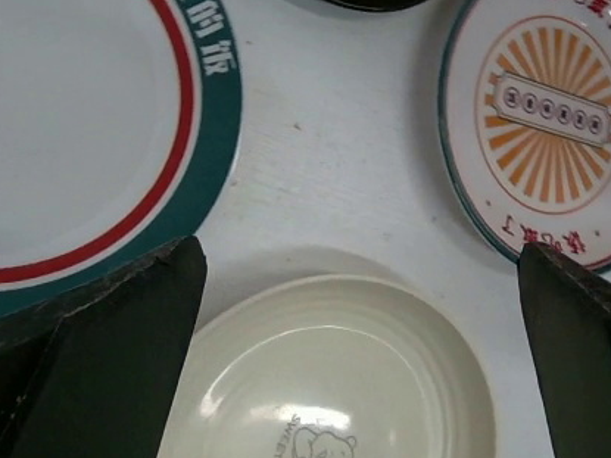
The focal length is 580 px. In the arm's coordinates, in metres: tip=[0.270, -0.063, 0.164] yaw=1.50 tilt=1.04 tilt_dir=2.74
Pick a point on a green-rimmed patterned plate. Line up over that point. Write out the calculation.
Green-rimmed patterned plate: at (37, 80)
Where the gripper would land: (221, 241)
Error right in the image ≈ -0.079 m
Error up in the image ≈ 0.068 m
Image right, in the arm's axes = (cos(yaw), sin(yaw)) = (cos(1.50), sin(1.50)) = (0.071, 0.997)
Image up, in the arm's axes = (-sin(yaw), cos(yaw)) = (-0.997, 0.071)
Move = error right * image right + error up * image up = -0.079 * (0.071, 0.997) + 0.068 * (-0.997, 0.071) = (-0.073, -0.074) m
Goal = tip + move = (0.270, -0.063) + (-0.073, -0.074) = (0.197, -0.137) m
Length of the move = sqrt((-0.073)^2 + (-0.074)^2) = 0.104 m
Lined up before moving (within 0.02 m)? 0.104 >= 0.02, so no
